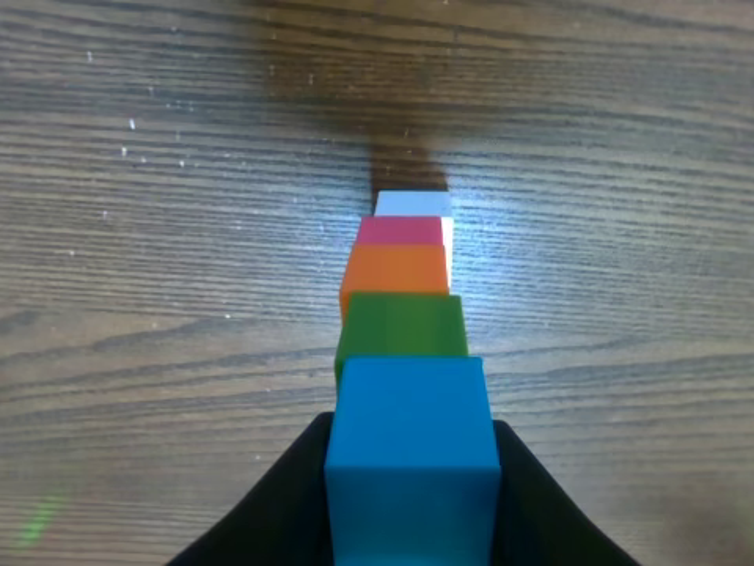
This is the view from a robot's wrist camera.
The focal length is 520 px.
Required end-effector translation to the matte blue cube at column 412, row 412? Measure in m. Just the number. Use signs: + is right and down and forward.

(0.00, -0.02, -0.01)

Required end-effector translation to the pink cube at column 399, row 231? Measure in m. Just the number. Use signs: + is right and down and forward.

(0.00, -0.02, 0.06)

Required end-effector translation to the orange cube at column 399, row 271? Measure in m. Just the number. Positive means right and down and forward.

(0.00, -0.02, 0.04)

I want to know how far the matte green cube at column 402, row 327 is from the camera. Measure in m. Just the number.

0.11

How far forward along the gripper's pointing direction does the white cube at column 412, row 203 sit relative to the gripper's fingertips? Measure in m. Just the number.

0.10

